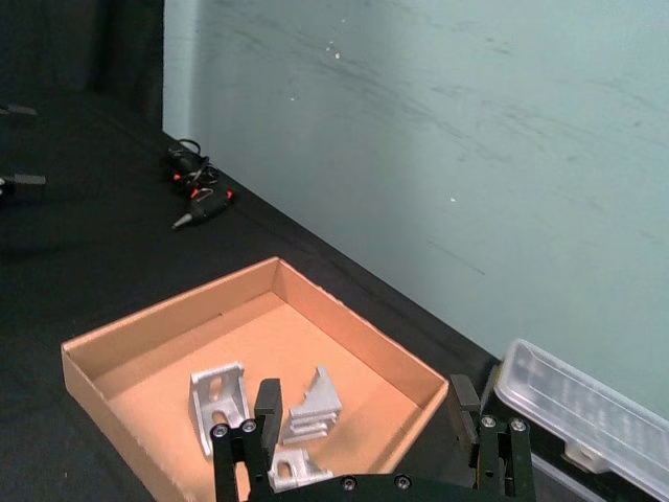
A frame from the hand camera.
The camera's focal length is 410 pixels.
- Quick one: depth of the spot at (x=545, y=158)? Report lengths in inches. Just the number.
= 23.8
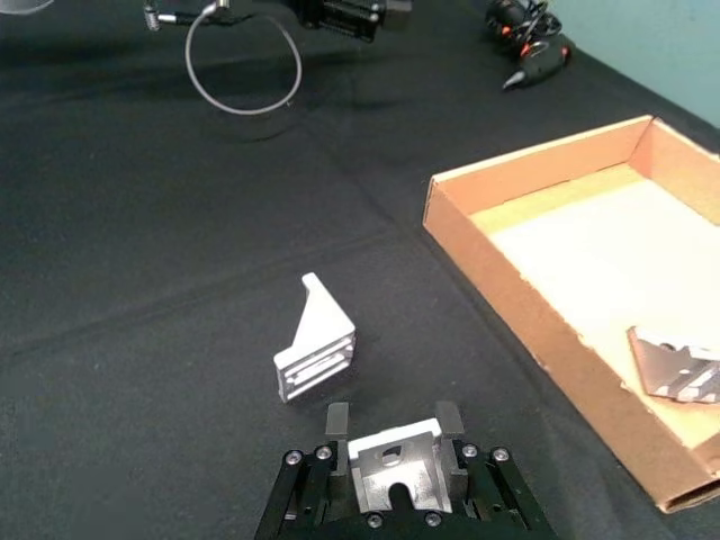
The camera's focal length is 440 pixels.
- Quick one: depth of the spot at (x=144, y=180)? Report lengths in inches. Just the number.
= 12.5
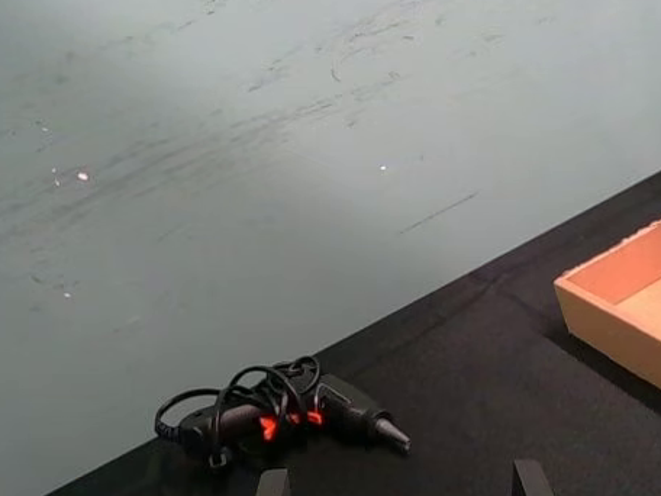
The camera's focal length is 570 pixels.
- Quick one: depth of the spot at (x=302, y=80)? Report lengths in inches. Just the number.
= 26.6
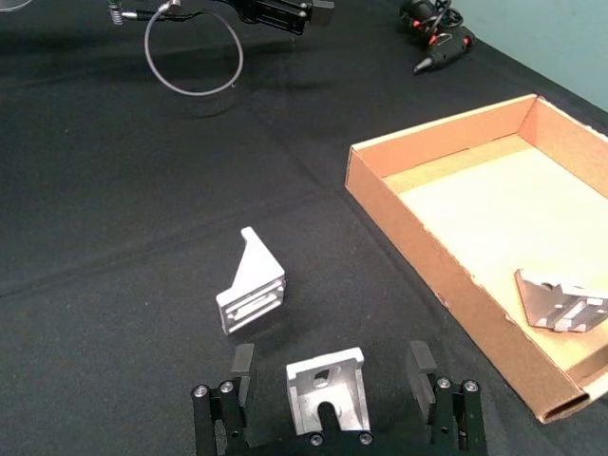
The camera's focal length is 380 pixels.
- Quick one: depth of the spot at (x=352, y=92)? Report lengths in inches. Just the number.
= 15.9
